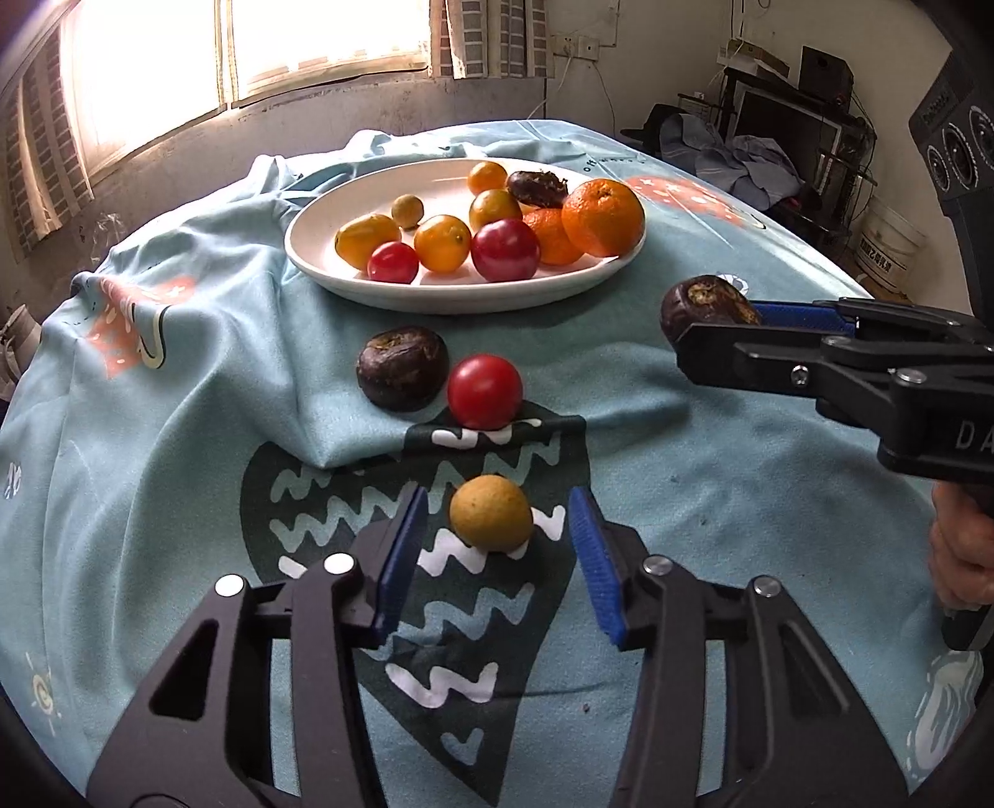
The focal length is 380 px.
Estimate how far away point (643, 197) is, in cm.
33.1
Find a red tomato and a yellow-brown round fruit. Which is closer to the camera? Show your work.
Red tomato: at (484, 385), depth ≈ 14.5 cm
Yellow-brown round fruit: at (488, 509), depth ≈ 11.6 cm
Comparison: 11.6 < 14.5
Closer: yellow-brown round fruit
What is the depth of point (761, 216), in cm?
36.8
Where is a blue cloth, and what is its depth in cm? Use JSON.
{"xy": [191, 430], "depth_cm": 11.7}
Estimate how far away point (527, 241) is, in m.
0.20
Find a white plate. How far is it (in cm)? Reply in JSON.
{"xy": [436, 181], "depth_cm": 32.4}
